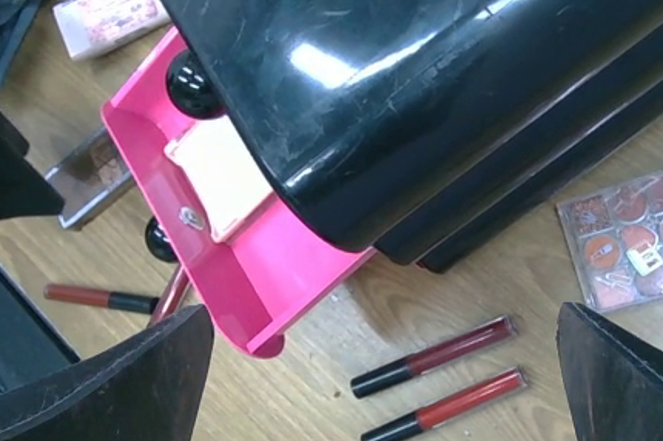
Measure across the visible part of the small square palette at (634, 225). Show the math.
Real span ≈ 6.5 cm
Opposite edges: (622, 184), (657, 297)
Apparent span = sqrt((657 - 622)^2 + (297 - 184)^2) = 118 px
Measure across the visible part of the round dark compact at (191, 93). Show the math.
Real span ≈ 2.7 cm
Opposite edges: (173, 60), (206, 119)
Apparent span = sqrt((206 - 173)^2 + (119 - 60)^2) = 68 px
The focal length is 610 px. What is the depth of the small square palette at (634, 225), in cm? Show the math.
Depth = focal length * real span / apparent span = 610 * 6.5 / 118 = 33.6 cm
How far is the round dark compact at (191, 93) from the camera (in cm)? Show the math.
Depth = focal length * real span / apparent span = 610 * 2.7 / 68 = 24.2 cm
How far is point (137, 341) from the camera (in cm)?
11.8
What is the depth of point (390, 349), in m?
0.370
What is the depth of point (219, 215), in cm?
33.0
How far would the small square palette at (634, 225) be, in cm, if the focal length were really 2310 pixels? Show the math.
Depth = focal length * real span / apparent span = 2310 * 6.5 / 118 = 127.2 cm
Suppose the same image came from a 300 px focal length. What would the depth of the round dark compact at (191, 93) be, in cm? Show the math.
Depth = focal length * real span / apparent span = 300 * 2.7 / 68 = 11.9 cm
